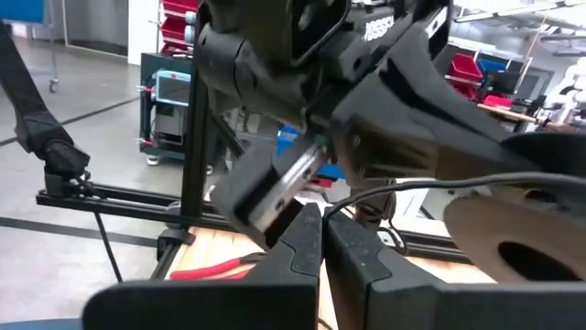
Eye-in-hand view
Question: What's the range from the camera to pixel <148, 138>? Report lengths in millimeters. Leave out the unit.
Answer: 2374

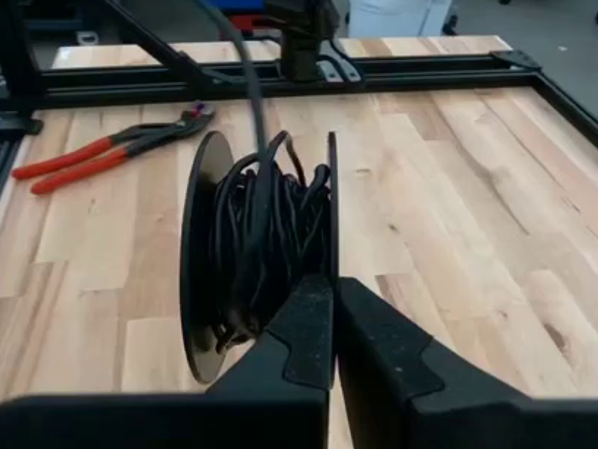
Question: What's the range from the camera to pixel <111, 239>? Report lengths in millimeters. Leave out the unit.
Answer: 454

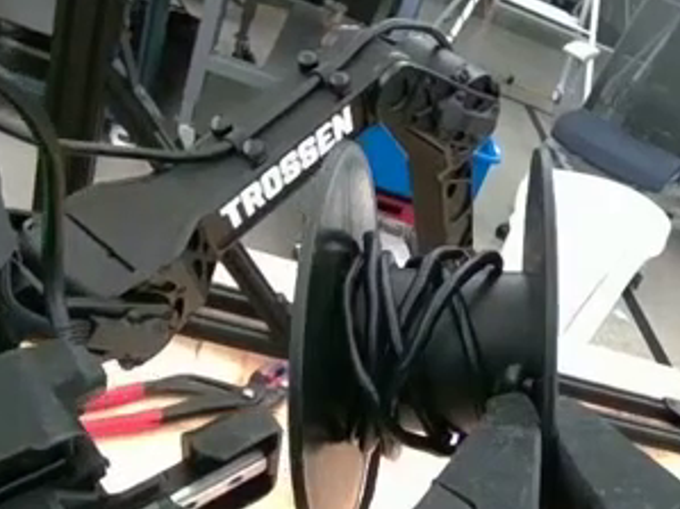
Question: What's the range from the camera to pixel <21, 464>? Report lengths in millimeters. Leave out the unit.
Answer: 242

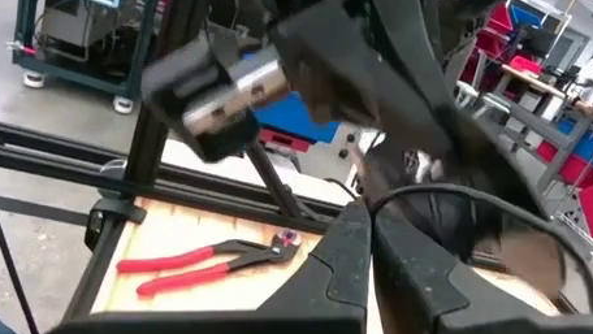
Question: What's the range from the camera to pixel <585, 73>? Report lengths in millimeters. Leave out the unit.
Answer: 2992

